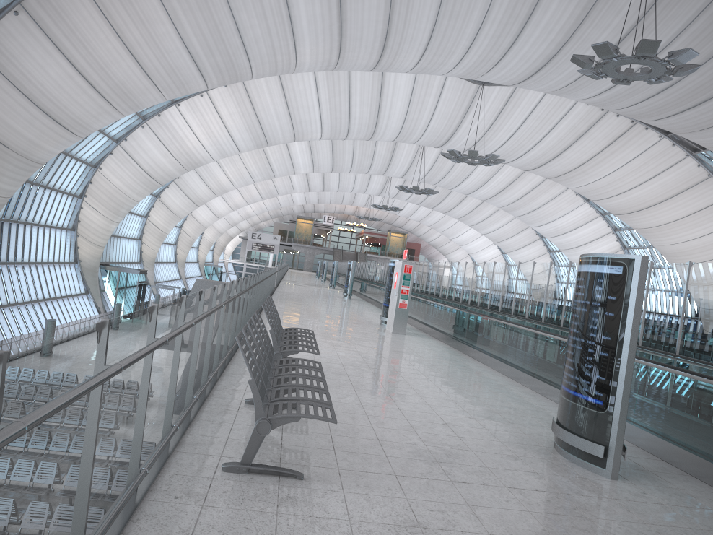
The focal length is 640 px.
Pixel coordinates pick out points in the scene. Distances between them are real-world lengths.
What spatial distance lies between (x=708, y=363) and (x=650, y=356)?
1298 millimetres

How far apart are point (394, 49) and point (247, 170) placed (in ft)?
117

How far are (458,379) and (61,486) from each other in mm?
7812

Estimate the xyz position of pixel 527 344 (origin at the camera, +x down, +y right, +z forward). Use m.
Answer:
(1.25, 2.80, 10.46)

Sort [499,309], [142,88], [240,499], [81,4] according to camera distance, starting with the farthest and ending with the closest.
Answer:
[142,88] → [81,4] → [499,309] → [240,499]

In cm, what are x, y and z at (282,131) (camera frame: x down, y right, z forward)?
(-962, -524, 4545)

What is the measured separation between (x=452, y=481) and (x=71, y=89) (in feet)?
84.1

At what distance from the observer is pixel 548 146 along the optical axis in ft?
149

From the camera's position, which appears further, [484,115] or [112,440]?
[484,115]

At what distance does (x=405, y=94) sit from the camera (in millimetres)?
41974

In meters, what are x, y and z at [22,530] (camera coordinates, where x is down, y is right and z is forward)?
(0.86, -1.10, 2.11)

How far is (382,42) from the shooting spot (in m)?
27.9

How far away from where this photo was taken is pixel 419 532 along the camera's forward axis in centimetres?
363

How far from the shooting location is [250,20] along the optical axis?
25.2m

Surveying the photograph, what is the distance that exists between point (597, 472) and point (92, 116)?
89.8 ft

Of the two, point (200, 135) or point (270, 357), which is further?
point (200, 135)

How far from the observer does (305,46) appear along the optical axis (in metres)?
27.8

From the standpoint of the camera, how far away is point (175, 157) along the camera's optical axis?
44180 mm

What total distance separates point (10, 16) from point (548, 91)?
81.7 feet

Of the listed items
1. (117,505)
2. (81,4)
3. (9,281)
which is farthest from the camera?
(9,281)

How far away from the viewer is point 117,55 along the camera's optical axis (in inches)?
986

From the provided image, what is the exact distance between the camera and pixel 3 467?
1.88 metres

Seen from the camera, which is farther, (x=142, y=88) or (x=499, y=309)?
(x=142, y=88)
